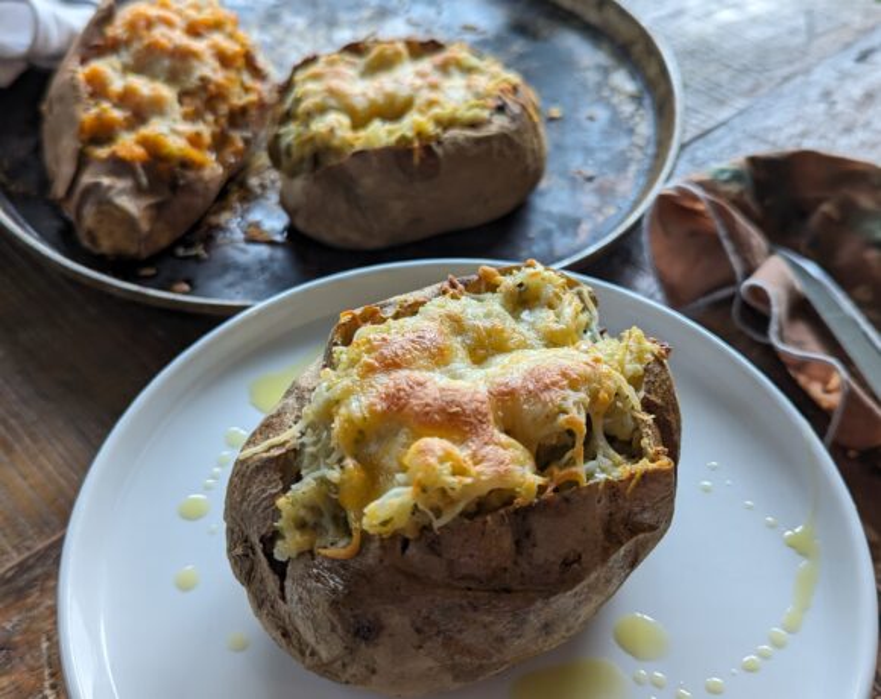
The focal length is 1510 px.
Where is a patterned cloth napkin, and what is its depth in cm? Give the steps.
Location: (755, 278)
Endpoints: (719, 169), (880, 445)
Span in pixels = sqrt((880 - 719)^2 + (445 - 169)^2) = 320 px
Physical span ≈ 11.8 cm
Distance from the camera = focal length * physical span / span in pixels = 1510 * 11.8 / 320 = 55.7 cm
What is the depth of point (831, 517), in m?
0.450
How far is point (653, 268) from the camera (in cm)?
56.2
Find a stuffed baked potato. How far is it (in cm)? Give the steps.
Location: (456, 482)
Endpoints: (262, 622), (656, 342)
Span in pixels = sqrt((656 - 262)^2 + (622 - 342)^2) = 483 px
Physical span ≈ 12.7 cm
Distance from the camera = focal length * physical span / span in pixels = 1510 * 12.7 / 483 = 39.7 cm
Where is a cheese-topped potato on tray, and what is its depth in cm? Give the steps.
Location: (403, 142)
Endpoints: (272, 157), (543, 129)
Span in pixels = sqrt((543 - 272)^2 + (157 - 129)^2) = 272 px
Physical span ≈ 10.4 cm
Distance from the camera = focal length * physical span / span in pixels = 1510 * 10.4 / 272 = 57.7 cm
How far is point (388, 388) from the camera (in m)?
0.399
